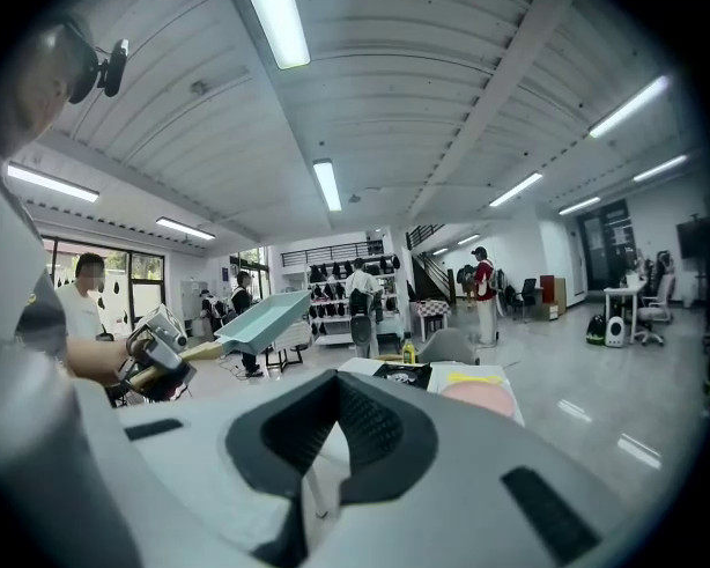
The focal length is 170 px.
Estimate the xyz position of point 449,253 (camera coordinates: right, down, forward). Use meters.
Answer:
(3.241, -1.036, 5.606)

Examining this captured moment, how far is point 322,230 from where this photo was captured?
13.087 ft

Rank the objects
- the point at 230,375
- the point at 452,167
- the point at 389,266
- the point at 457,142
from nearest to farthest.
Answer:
1. the point at 457,142
2. the point at 452,167
3. the point at 230,375
4. the point at 389,266

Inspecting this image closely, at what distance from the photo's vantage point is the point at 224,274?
175.22 inches

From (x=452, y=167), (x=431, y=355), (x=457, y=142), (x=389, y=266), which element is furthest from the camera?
(x=389, y=266)

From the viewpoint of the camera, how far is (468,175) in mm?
2363

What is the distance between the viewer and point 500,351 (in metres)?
2.254

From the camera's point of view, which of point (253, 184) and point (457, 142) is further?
point (253, 184)

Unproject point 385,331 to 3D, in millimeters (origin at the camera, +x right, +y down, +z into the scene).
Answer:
(483, 743, 2674)

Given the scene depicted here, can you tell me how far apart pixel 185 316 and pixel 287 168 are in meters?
3.730

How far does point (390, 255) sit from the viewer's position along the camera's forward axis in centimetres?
355.5

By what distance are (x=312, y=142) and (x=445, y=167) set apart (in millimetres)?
1773

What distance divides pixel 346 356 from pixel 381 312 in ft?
3.374

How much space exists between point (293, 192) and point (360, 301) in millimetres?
1972

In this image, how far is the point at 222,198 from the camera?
2.139 metres

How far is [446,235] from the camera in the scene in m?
4.855

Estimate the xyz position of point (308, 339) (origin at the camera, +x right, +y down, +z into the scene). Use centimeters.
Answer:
(-79.9, 95.3, 285.0)

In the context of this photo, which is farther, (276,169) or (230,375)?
(230,375)

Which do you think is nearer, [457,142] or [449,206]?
[457,142]

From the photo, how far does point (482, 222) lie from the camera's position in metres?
4.050

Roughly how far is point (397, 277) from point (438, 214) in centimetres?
192.2

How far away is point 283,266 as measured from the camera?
4.776 metres

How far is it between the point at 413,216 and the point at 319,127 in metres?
2.832
